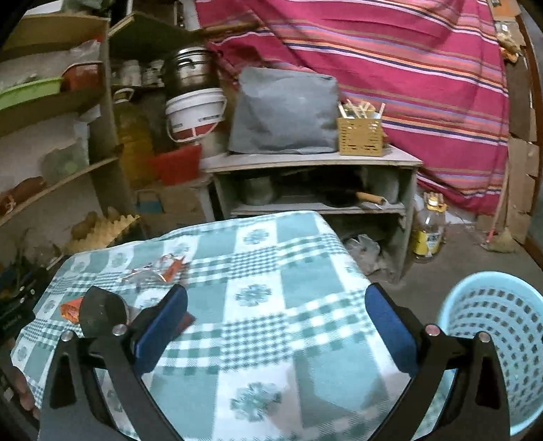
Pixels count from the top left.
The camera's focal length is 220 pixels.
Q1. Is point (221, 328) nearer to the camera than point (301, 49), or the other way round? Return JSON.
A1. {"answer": "point (221, 328)"}

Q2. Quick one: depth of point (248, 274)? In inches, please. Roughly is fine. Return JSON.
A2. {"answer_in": 13}

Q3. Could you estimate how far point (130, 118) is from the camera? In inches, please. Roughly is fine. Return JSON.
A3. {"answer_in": 29}

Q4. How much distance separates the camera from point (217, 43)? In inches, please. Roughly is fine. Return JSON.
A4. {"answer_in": 35}

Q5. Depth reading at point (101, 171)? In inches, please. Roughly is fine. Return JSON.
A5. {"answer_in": 28}

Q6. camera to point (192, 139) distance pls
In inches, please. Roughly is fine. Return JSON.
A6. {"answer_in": 35}

